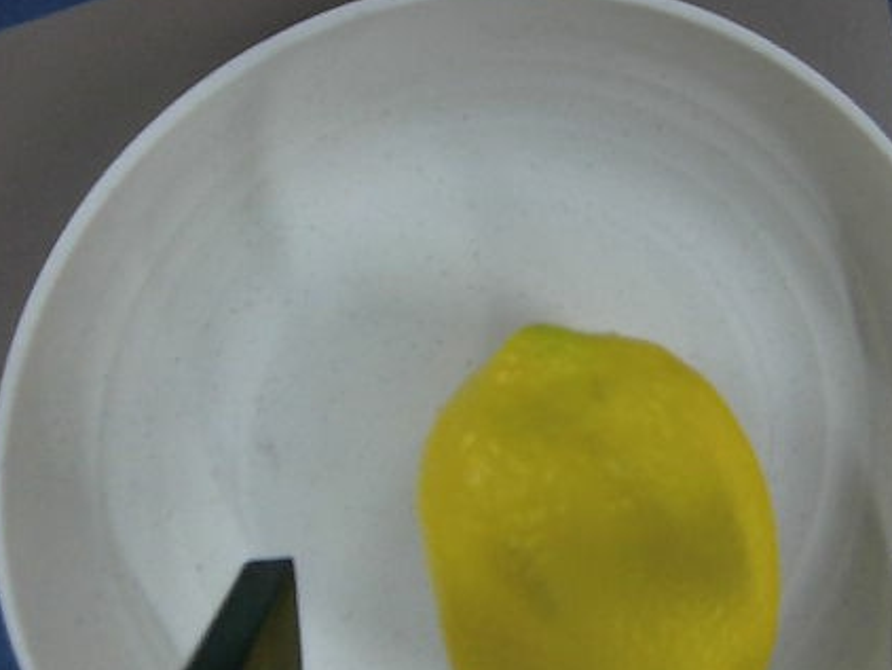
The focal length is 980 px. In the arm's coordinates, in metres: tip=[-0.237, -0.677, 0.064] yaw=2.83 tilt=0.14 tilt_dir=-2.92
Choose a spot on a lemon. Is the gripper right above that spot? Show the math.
Lemon: at (595, 508)
Spot straight below the gripper: (589, 574)
Error right in the picture ≈ 0.001 m
Error up in the picture ≈ 0.010 m
Picture right, in the arm's axes = (cos(yaw), sin(yaw)) = (cos(2.83), sin(2.83)) = (-0.952, 0.307)
Picture up, in the arm's axes = (-sin(yaw), cos(yaw)) = (-0.307, -0.952)
Move = error right × picture right + error up × picture up = 0.001 × (-0.952, 0.307) + 0.010 × (-0.307, -0.952) = (-0.004, -0.009) m
New position = tip + move = (-0.237, -0.677) + (-0.004, -0.009) = (-0.241, -0.686) m
Distance to move = √((-0.004)² + (-0.009)²) = 0.010 m
Lined up (within 0.02 m)? 0.010 < 0.02, so yes
